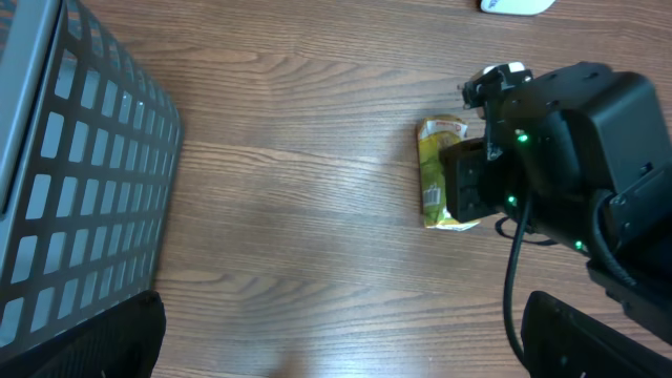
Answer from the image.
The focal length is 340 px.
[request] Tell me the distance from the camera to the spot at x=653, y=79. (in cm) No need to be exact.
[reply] ~45cm.
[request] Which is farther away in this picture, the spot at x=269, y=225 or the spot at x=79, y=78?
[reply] The spot at x=269, y=225.
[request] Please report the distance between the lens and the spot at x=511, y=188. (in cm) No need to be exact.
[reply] ~26cm.
